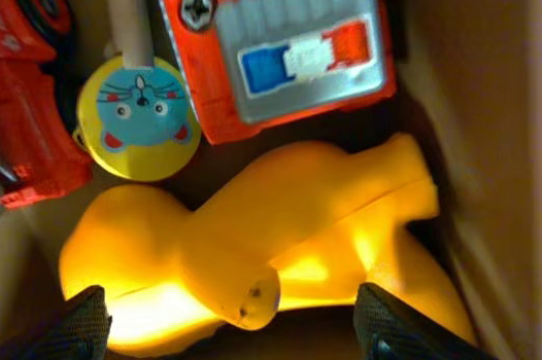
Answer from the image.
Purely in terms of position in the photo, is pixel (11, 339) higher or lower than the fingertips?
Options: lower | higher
lower
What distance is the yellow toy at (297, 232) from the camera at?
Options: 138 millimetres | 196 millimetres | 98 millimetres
98 millimetres
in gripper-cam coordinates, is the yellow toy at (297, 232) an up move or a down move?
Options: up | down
up
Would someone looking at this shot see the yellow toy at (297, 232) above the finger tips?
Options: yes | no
yes
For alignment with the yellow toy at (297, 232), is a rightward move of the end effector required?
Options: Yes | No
Yes
